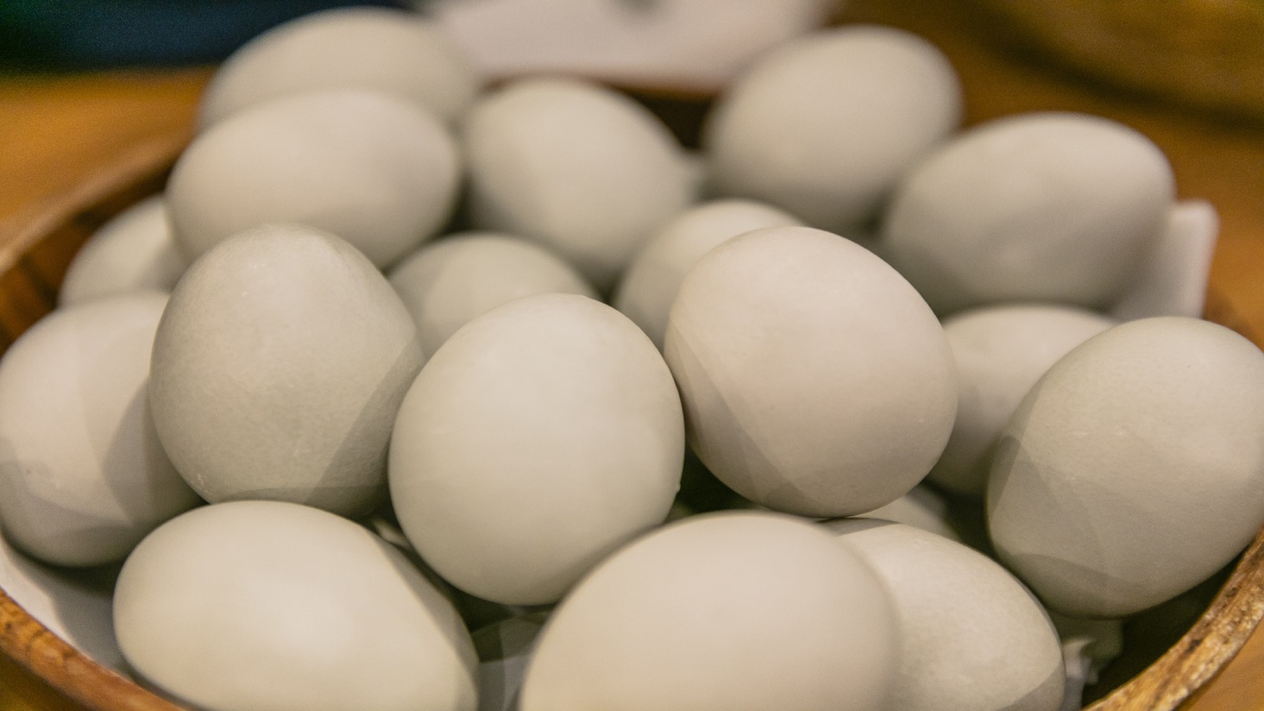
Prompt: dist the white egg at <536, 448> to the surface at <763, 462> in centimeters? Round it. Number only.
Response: 4

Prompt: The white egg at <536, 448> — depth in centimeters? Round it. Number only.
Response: 18

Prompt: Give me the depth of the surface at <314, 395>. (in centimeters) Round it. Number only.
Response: 20

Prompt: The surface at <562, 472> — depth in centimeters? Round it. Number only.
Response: 19

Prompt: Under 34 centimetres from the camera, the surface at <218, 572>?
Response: Yes.

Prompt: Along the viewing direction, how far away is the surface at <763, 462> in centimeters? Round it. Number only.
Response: 20

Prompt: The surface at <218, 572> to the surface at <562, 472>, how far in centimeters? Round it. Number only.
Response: 5

